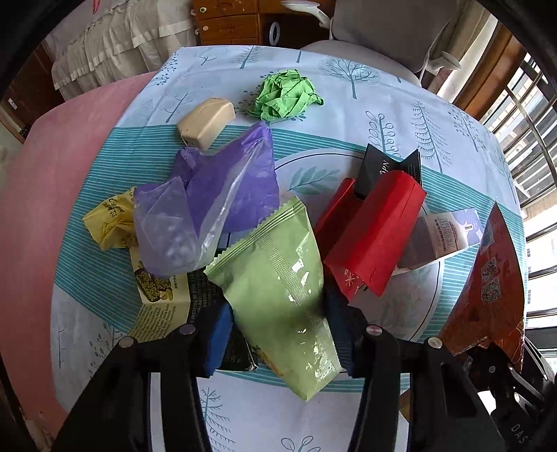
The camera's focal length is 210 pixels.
1. camera to the beige box at column 206, row 121 distance pls
Roughly is fine. Reply in plain English.
About 17 centimeters.
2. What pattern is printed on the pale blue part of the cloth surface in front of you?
It has line drawings of trees and leafy plants.
3. which is deeper the dark carton at column 163, row 306 or the green paper ball at column 285, row 93
Reply in plain English.
It's the green paper ball.
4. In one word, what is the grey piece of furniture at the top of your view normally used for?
Sitting
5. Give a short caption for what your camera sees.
Assorted wrappers on a patterned ironing board
6. From the camera, how far is the spot at pixel column 171, row 301? Roughly is fine. Reply in plain English.
The spot at pixel column 171, row 301 sits about 13 centimeters away.
7. What depth does the camera see the white-blue box at column 442, row 239 at? Roughly is fine. Reply in plain English.
It's roughly 12 centimeters from the lens.
